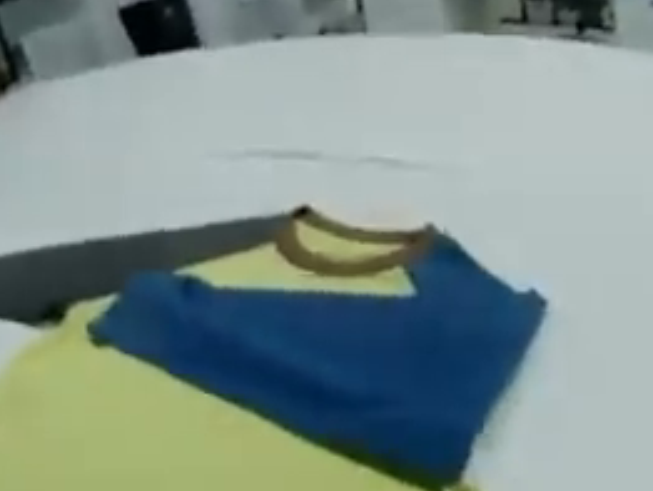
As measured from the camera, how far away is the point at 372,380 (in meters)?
0.299

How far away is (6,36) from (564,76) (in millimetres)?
6093

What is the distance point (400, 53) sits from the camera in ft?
3.052

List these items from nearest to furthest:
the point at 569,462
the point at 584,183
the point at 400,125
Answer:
the point at 569,462
the point at 584,183
the point at 400,125

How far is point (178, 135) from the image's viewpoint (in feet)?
2.472

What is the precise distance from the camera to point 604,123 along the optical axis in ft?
1.851

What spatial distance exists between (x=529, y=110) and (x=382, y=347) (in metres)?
0.437

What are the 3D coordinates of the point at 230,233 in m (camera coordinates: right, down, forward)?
(-0.087, -0.012, 0.478)

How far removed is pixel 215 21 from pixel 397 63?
2431 mm

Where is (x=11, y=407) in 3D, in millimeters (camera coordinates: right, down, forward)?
(-233, 115, 329)

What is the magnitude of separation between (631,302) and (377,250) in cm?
19.6

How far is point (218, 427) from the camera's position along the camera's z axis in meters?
0.290

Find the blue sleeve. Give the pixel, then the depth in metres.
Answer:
(322, 352), 0.327 metres

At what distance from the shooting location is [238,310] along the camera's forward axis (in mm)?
378

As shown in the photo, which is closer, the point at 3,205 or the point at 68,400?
the point at 68,400

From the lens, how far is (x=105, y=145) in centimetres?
80.4

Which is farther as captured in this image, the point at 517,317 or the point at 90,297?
the point at 90,297

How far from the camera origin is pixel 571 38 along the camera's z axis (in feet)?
11.508
